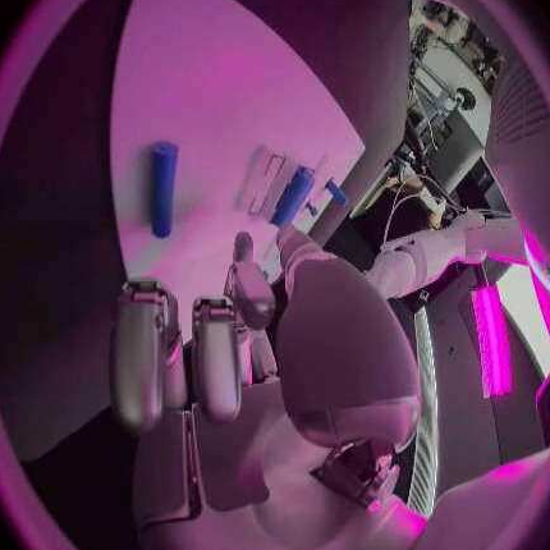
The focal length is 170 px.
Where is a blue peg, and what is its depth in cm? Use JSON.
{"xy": [164, 187], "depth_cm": 7.7}
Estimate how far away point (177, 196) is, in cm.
10.3
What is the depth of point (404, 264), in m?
0.315
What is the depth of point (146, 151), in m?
0.067
